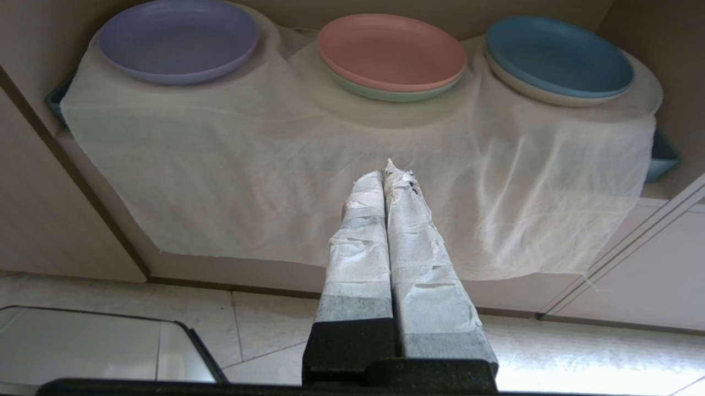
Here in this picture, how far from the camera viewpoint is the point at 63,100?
0.409 meters

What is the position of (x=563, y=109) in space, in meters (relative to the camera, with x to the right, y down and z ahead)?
(0.258, -0.112, 0.437)

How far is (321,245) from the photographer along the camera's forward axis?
1.754 feet

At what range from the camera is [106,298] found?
719 millimetres

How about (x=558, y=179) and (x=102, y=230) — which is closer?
(x=558, y=179)

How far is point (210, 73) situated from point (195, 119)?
0.059 metres

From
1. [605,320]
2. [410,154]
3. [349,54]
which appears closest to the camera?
[410,154]

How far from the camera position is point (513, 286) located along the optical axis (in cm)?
66.3

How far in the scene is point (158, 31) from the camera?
50.3 cm

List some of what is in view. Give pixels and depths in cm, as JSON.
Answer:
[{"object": "lilac plate", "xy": [178, 39], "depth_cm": 49.6}]

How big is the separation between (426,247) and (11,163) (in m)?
0.575

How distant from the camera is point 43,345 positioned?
1.458ft

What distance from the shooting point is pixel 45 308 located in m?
0.473

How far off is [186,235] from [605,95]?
61.8 cm

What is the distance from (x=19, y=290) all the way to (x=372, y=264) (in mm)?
939

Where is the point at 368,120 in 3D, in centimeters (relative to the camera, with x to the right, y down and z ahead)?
(1.5, -9.0, 40.2)

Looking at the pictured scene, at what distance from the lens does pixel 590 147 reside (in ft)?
1.425

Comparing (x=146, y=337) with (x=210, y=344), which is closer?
(x=146, y=337)
